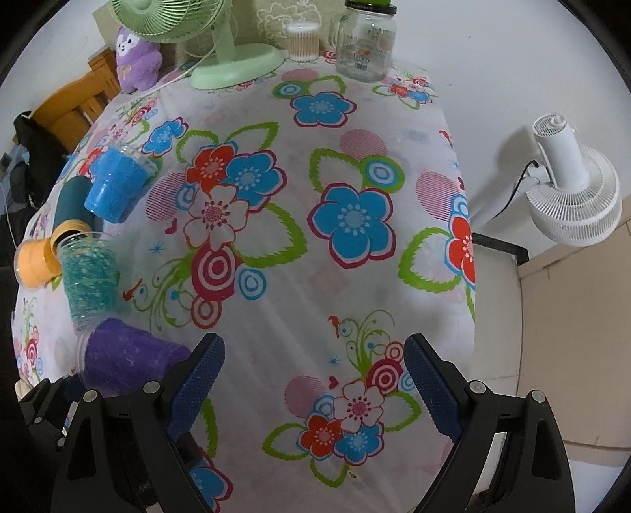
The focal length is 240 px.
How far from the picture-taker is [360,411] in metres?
0.165

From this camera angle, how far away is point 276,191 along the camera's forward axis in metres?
0.222

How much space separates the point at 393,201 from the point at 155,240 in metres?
0.240

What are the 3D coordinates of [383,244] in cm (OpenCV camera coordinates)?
(6.1, -2.2, 20.6)

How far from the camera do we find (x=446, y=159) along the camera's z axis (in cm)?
24.0

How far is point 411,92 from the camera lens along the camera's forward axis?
284 millimetres

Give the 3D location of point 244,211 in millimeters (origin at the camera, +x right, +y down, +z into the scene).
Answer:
(-64, -54, 215)

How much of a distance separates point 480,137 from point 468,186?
0.703 ft

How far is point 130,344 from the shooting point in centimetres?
12.4

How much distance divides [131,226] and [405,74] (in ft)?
1.592

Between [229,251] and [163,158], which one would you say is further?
[163,158]

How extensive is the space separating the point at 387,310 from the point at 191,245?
18.3 cm

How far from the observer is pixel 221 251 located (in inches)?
8.02

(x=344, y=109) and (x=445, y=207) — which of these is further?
(x=344, y=109)

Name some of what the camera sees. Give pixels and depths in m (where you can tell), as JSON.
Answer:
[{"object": "flowered tablecloth", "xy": [316, 276], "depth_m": 0.197}, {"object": "white fan", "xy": [572, 190]}, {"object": "swab box", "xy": [302, 42]}, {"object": "glass jar", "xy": [365, 43]}, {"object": "green fan", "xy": [221, 51]}]

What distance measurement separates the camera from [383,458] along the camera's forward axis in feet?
0.493

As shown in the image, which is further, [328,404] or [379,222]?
[379,222]

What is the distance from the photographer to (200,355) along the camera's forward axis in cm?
9.0
